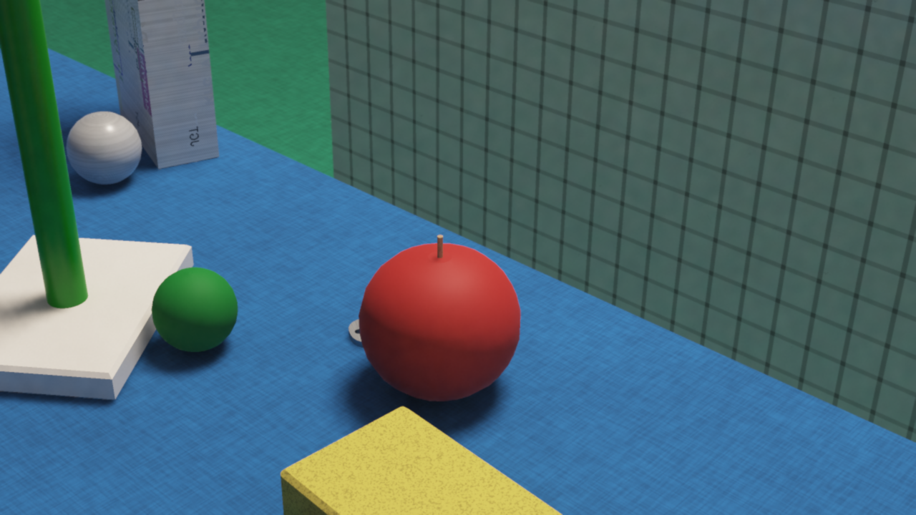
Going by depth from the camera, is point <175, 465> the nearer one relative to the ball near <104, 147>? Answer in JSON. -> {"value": true}
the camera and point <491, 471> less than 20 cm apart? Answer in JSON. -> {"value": false}
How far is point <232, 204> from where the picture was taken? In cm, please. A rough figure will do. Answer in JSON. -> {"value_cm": 72}
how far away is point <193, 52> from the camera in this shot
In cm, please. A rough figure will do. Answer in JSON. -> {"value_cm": 74}
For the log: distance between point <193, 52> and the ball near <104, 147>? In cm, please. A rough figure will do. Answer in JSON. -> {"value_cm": 8}
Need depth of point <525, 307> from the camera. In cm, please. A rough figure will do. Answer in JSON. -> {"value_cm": 63}
